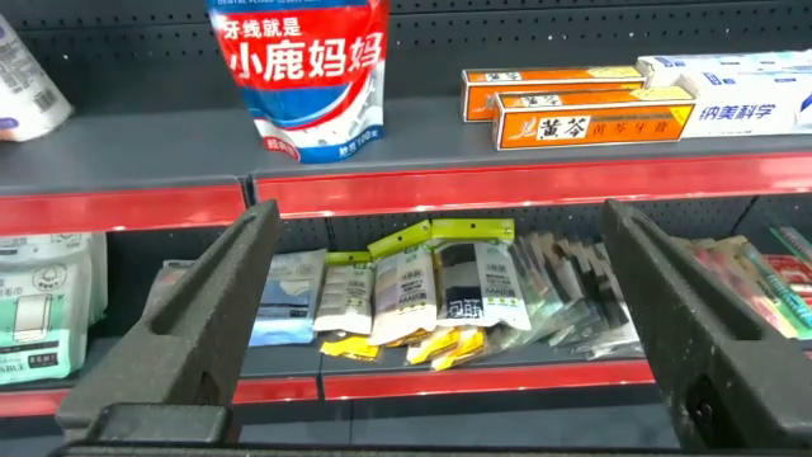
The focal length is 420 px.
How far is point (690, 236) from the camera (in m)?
0.945
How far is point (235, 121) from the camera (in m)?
0.477
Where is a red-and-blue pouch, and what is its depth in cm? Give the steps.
Pixel: (302, 76)
Edge pixels: (235, 81), (383, 81)
Apparent size = 383 - 235 = 148 px
True size ≈ 13.0 cm
Distance = focal length · true size / apparent size = 420 · 13.0 / 148 = 36.9 cm
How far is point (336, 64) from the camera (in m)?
0.352
